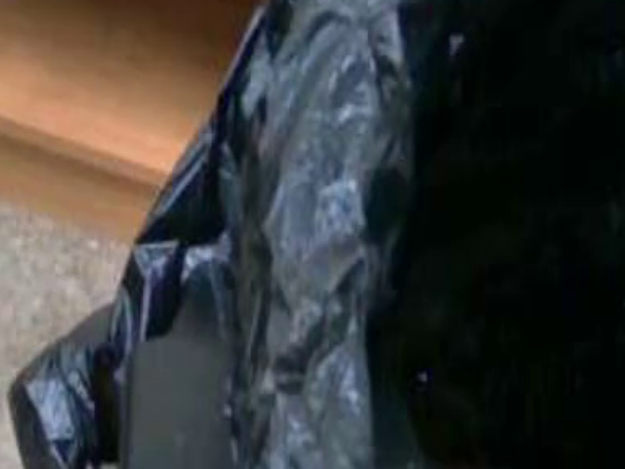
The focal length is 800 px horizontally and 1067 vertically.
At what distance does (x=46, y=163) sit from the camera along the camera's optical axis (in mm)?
620

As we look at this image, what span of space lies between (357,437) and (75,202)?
576mm

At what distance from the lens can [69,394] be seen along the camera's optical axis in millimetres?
154

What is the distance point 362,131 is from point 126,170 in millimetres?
529

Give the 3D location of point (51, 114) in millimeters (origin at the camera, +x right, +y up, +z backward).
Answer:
(-210, 73, -618)

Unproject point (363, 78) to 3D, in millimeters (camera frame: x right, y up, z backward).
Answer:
(6, 16, -113)

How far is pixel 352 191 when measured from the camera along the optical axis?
0.104m

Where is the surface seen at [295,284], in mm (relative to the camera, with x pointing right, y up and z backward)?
(-2, -5, -98)

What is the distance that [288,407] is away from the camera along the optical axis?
0.091m

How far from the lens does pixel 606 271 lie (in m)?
0.209

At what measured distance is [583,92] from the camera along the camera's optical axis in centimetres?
18.2

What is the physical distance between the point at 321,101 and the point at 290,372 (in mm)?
31

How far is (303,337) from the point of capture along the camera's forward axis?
0.312ft

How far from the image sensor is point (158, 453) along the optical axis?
0.103m

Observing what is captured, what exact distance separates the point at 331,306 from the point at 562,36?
0.303 feet

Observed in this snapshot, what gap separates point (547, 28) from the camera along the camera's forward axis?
16.5cm
